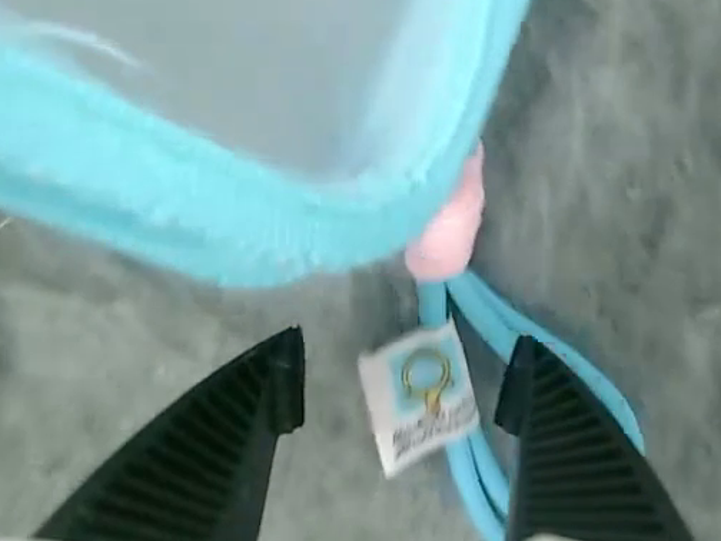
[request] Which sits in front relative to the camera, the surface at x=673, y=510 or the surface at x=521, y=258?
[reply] the surface at x=673, y=510
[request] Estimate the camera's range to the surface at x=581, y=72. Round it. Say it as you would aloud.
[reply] fifteen centimetres
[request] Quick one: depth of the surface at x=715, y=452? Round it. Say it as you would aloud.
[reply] eighteen centimetres
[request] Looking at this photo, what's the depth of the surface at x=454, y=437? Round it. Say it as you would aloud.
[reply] sixteen centimetres
